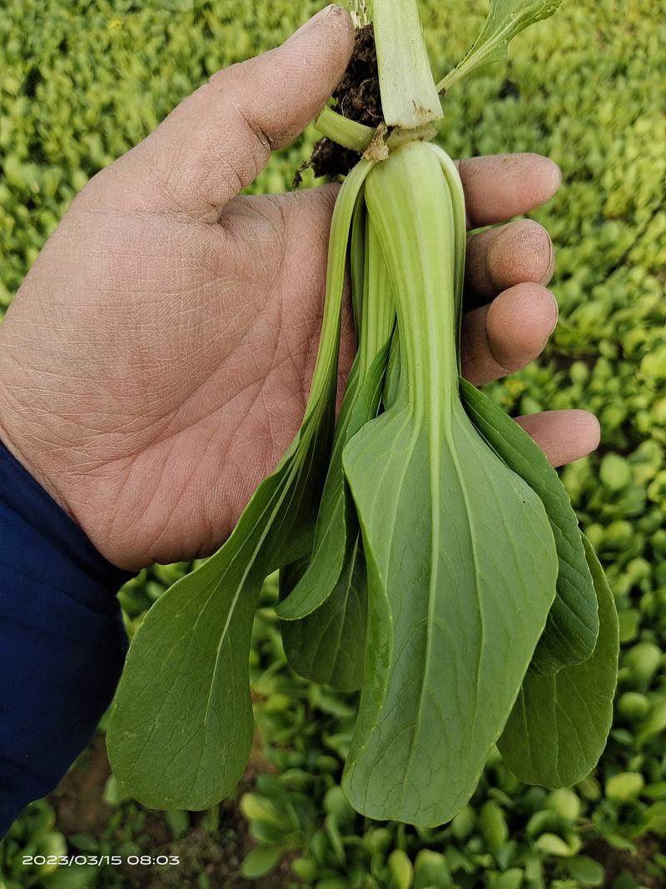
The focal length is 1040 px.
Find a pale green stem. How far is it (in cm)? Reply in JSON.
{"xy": [335, 287], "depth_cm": 34.1}
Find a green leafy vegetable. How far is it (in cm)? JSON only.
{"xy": [434, 539], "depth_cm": 27.3}
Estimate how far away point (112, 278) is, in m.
0.341
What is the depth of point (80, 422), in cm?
35.3
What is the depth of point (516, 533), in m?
0.271
